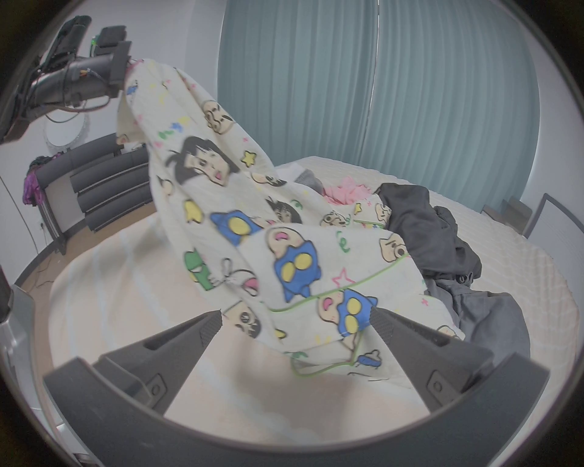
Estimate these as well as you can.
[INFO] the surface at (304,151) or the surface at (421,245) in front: The surface at (421,245).
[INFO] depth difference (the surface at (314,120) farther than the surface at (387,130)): 217 millimeters.
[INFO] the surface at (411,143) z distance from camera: 962 millimeters.
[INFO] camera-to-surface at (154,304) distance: 152 millimeters.
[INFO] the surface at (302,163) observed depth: 878 millimeters.
